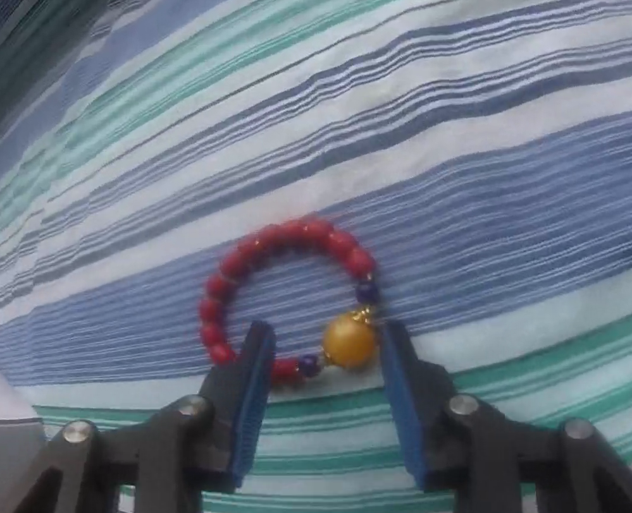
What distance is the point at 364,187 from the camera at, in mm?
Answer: 135 mm
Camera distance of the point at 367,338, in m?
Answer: 0.119 m
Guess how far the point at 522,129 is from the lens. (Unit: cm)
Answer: 11.5 cm
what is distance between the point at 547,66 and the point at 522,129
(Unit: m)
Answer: 0.031 m
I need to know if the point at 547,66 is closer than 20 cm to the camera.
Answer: yes
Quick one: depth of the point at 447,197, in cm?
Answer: 12.2 cm
